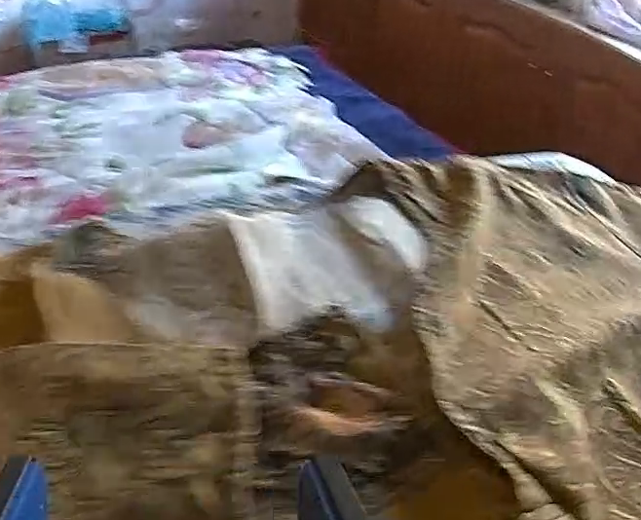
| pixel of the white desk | not in frame |
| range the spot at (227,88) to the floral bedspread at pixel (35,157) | 18.0 inches |
